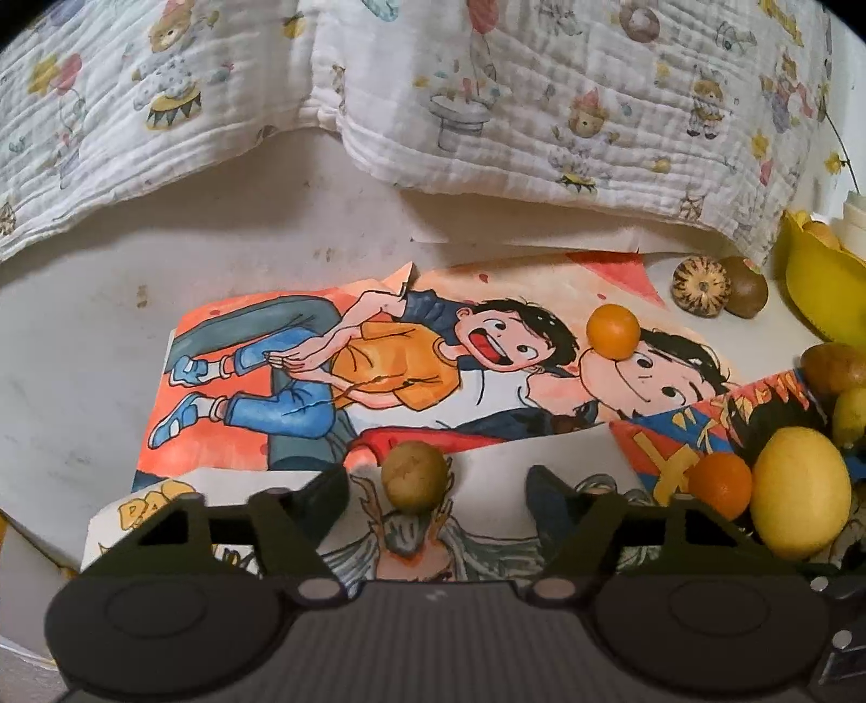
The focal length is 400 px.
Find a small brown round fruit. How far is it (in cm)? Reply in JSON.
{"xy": [413, 467], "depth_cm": 14.8}
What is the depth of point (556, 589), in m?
0.058
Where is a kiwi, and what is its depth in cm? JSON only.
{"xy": [750, 291], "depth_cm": 27.1}
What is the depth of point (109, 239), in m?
0.198
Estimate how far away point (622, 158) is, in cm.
22.4
